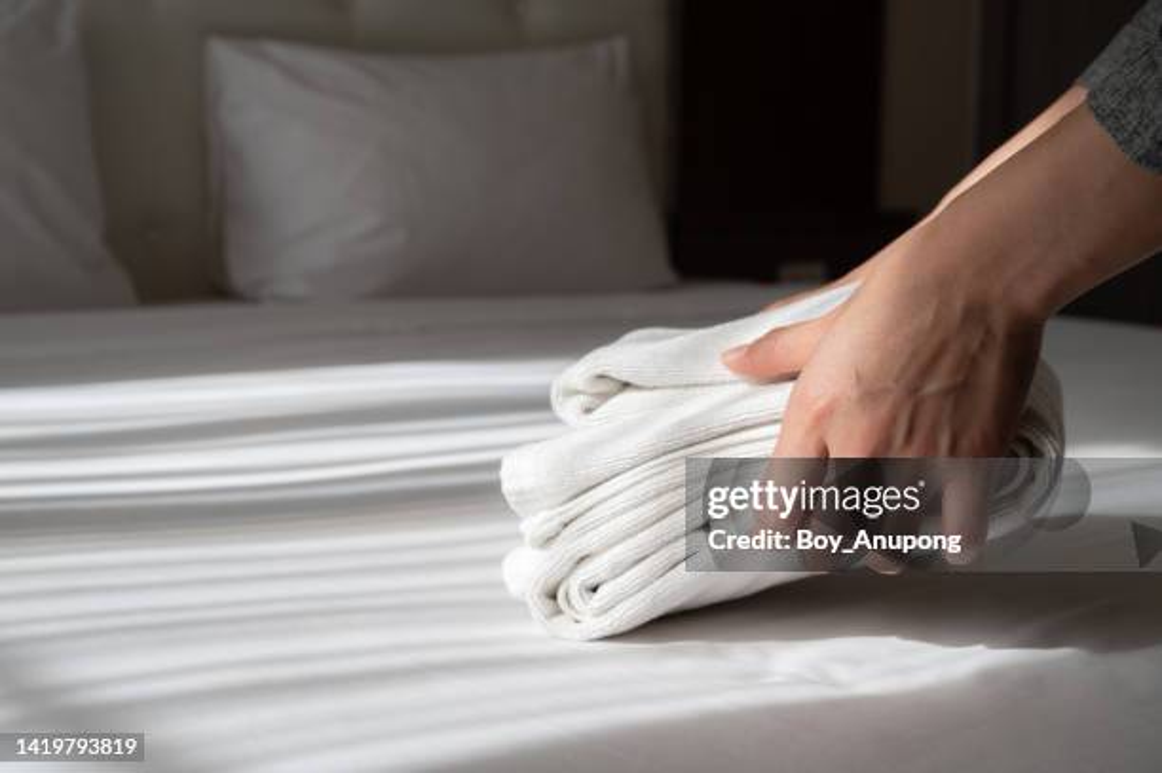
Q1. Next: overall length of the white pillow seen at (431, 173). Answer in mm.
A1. about 612 mm

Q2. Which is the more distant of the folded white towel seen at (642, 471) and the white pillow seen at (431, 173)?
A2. the white pillow

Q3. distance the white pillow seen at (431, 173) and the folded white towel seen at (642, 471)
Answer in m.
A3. about 1.756 m

